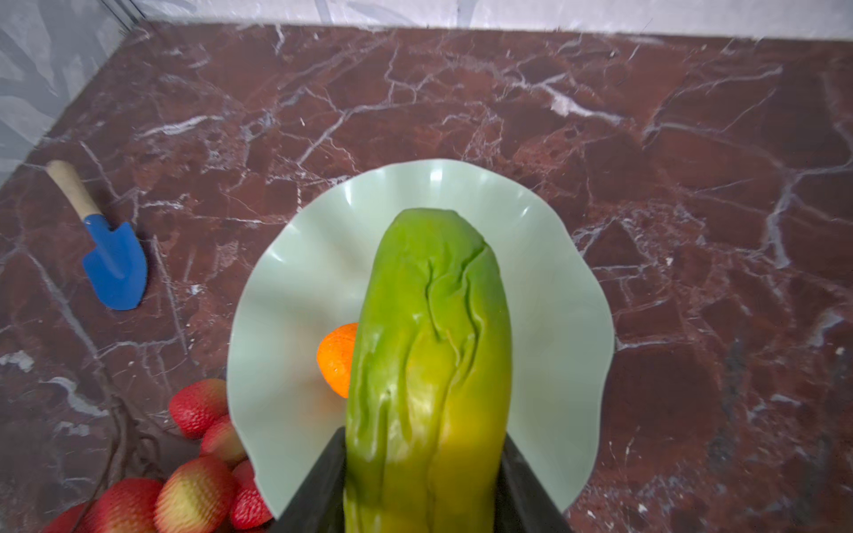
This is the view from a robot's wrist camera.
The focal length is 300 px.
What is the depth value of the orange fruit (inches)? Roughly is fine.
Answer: 8
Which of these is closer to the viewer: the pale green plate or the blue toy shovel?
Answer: pale green plate
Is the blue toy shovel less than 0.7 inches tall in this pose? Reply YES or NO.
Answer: NO
